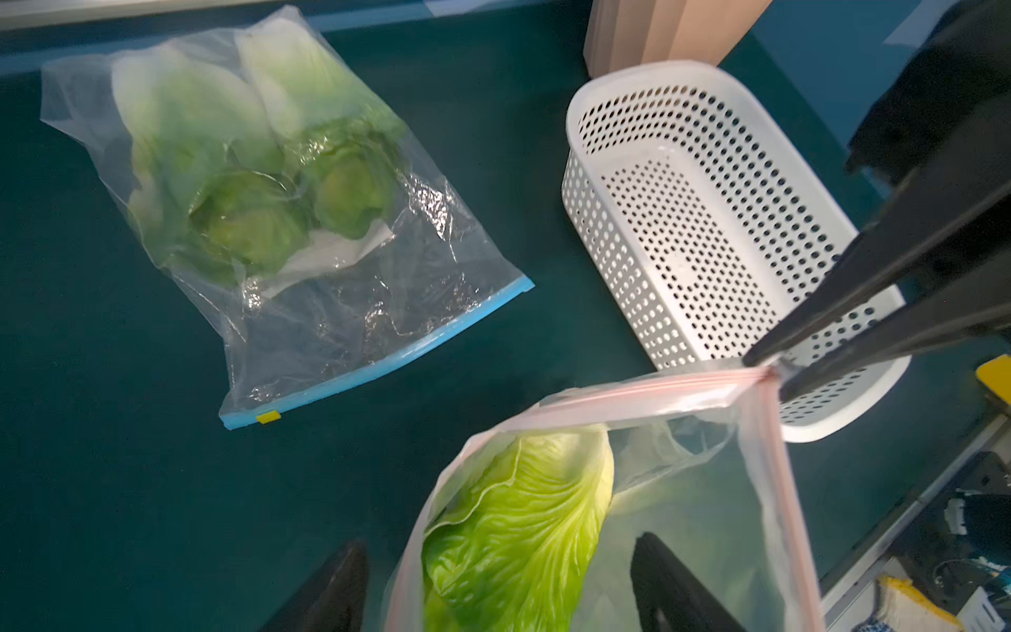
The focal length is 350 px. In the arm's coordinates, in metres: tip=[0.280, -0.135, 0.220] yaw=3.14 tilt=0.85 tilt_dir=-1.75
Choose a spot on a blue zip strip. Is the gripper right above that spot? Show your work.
Blue zip strip: pixel (391, 363)
Spot straight below the gripper: (450, 506)
Offset right in the image ≈ -0.051 m
Offset up in the image ≈ 0.095 m
Image right, in the arm's axes = (cos(yaw), sin(yaw)) = (cos(3.14), sin(3.14)) = (-1.000, 0.002)
Image up, in the arm's axes = (-sin(yaw), cos(yaw)) = (-0.002, -1.000)
Move = offset right * image right + offset up * image up = -0.051 * (-1.000, 0.002) + 0.095 * (-0.002, -1.000) = (0.051, -0.095) m
Target = tip + move = (0.280, -0.135) + (0.051, -0.095) = (0.331, -0.230) m
Distance to move = sqrt(0.051^2 + (-0.095)^2) = 0.108 m
Lined up (within 0.02 m)? 0.108 >= 0.02, so no
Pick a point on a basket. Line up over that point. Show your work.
Basket: pixel (714, 229)
Spot straight below the gripper: (450, 506)
Offset right in the image ≈ 0.298 m
Offset up in the image ≈ 0.279 m
Image right, in the arm's axes = (cos(yaw), sin(yaw)) = (cos(3.14), sin(3.14)) = (-1.000, 0.002)
Image up, in the arm's axes = (-sin(yaw), cos(yaw)) = (-0.002, -1.000)
Move = offset right * image right + offset up * image up = 0.298 * (-1.000, 0.002) + 0.279 * (-0.002, -1.000) = (-0.299, -0.278) m
Target = tip + move = (0.280, -0.135) + (-0.299, -0.278) = (-0.019, -0.413) m
Distance to move = sqrt((-0.299)^2 + (-0.278)^2) = 0.408 m
Already lined up (within 0.02 m)? 0.408 >= 0.02, so no
